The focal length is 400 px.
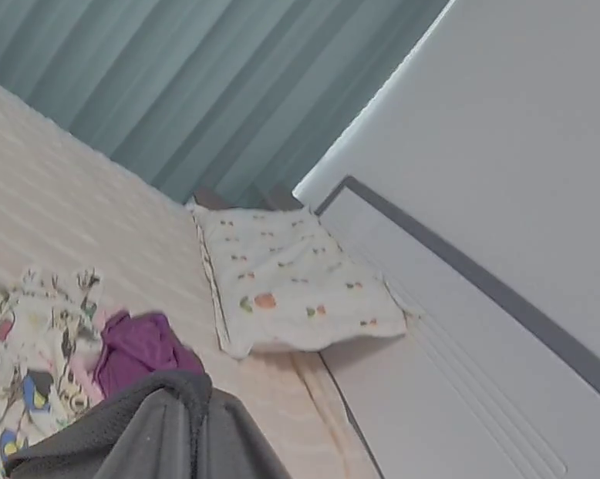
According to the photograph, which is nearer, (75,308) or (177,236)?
(75,308)

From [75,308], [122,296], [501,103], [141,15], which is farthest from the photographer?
[141,15]

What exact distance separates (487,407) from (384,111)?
1.191m

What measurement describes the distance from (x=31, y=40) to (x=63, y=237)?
42.19 inches

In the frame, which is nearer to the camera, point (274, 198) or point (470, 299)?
point (470, 299)

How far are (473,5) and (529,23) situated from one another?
39.6 centimetres

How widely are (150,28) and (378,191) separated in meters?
1.015

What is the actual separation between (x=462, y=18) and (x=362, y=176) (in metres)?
0.806

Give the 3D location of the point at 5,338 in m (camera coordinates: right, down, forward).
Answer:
(-0.273, 0.104, 0.311)

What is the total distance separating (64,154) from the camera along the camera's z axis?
0.912m

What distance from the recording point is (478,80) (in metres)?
1.240

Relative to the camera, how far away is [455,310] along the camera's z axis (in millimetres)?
869

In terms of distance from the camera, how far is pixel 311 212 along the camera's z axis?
1475 millimetres

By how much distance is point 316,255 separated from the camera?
1111 millimetres

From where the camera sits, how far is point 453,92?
131.1 cm

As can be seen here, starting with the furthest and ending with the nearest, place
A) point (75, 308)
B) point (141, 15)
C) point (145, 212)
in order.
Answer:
1. point (141, 15)
2. point (145, 212)
3. point (75, 308)

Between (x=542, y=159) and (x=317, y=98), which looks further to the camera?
(x=317, y=98)

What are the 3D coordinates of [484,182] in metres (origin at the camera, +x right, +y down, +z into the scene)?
(0.481, -0.135, 1.025)

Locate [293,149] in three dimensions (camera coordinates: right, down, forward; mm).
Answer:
(-21, -383, 1708)

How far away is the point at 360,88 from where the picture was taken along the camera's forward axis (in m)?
1.678

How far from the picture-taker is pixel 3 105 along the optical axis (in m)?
0.834

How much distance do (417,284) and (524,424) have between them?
0.412 m

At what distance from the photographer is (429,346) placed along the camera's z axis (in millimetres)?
862
